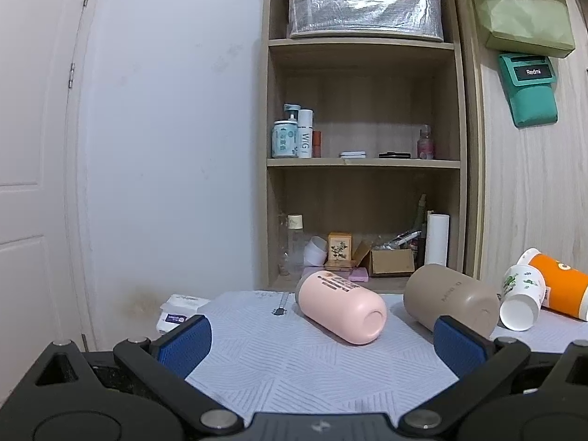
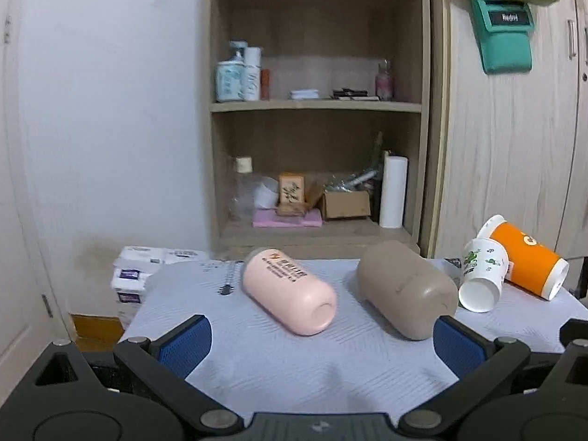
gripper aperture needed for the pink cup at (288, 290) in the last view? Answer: Approx. 2.4 in.
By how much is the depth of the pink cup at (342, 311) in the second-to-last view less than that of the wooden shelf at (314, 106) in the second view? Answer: 13.7 in.
